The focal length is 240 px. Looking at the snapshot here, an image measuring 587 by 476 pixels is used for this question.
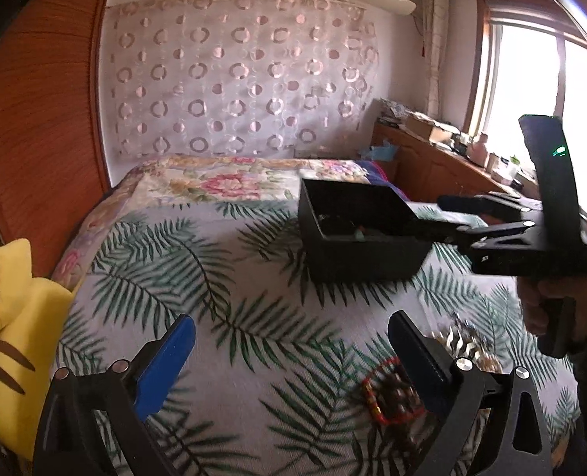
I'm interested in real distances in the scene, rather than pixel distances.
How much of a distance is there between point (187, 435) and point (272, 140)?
2.069 meters

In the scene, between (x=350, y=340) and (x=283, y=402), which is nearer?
(x=283, y=402)

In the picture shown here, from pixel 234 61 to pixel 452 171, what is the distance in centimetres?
175.8

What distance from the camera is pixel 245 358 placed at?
0.539 ft

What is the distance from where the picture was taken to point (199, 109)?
5.302 ft

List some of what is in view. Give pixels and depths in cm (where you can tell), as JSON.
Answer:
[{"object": "bed", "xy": [222, 255], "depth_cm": 25.5}, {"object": "box", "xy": [371, 258], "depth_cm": 22.0}, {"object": "red bead bracelet", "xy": [386, 395]}, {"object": "yellow plush", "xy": [15, 349]}]

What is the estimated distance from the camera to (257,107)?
173.7cm

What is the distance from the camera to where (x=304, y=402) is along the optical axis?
14.0 centimetres

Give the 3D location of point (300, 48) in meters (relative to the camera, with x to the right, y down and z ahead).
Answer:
(0.059, -1.526, 1.487)

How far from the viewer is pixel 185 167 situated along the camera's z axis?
3.731ft

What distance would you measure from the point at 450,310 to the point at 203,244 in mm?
290

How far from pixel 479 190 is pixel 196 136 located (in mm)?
2073

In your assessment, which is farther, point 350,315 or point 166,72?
point 166,72

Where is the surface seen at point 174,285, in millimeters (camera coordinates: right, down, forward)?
(-116, 46, 212)

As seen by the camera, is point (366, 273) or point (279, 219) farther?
point (279, 219)

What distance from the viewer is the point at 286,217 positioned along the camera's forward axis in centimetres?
32.6

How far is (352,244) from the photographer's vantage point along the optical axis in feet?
0.675

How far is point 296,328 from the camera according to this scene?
0.192 m
